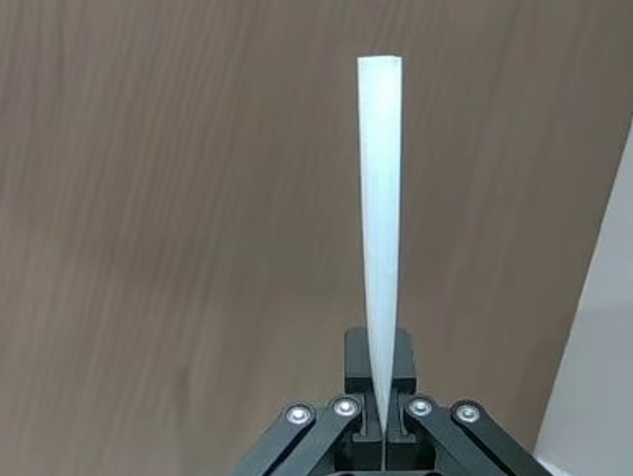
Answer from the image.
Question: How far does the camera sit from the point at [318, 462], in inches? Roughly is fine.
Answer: Depth: 6 inches.

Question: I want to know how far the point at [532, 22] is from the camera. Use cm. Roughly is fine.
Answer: About 48 centimeters from the camera.

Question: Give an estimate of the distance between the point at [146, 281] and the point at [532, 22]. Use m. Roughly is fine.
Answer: It's about 0.35 meters.

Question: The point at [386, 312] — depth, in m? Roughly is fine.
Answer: The camera is 0.17 meters from the point at [386, 312].

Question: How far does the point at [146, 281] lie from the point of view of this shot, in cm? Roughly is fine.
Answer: Estimated at 34 centimeters.

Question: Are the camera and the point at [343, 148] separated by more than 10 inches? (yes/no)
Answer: yes

